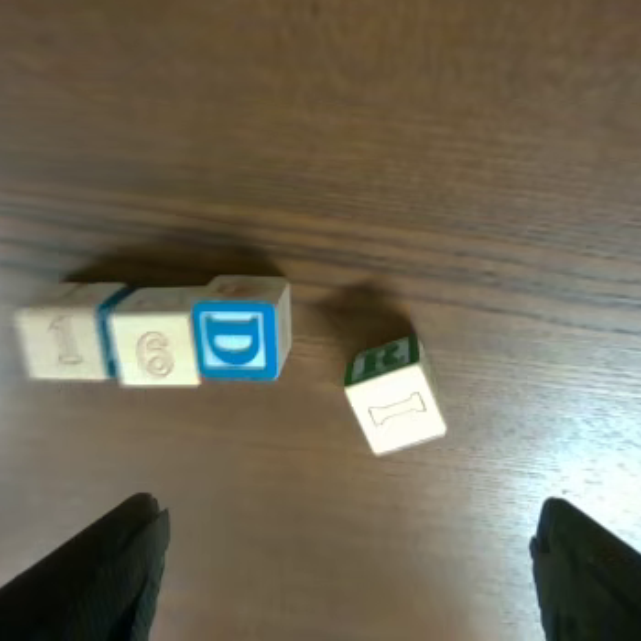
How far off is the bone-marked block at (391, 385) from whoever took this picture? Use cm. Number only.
21.5
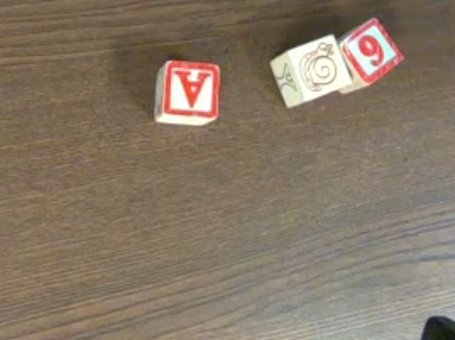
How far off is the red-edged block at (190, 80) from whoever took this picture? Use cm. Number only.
29.4
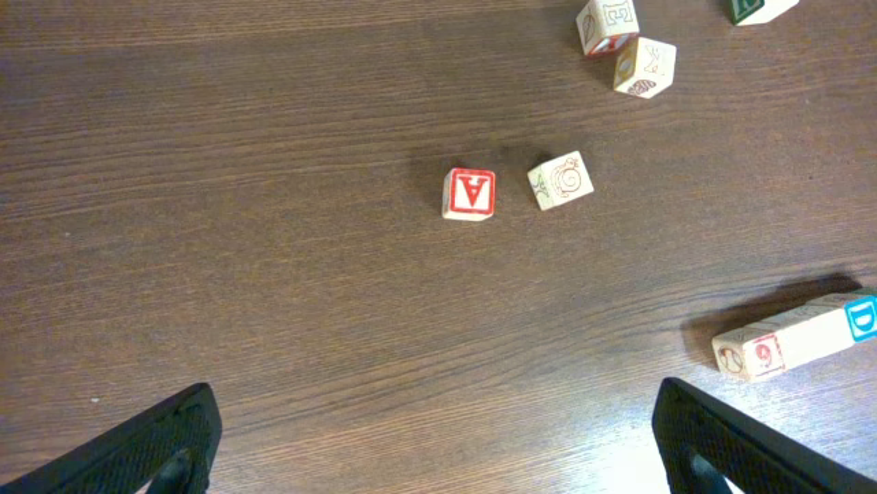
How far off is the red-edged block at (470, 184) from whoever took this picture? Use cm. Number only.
29.4
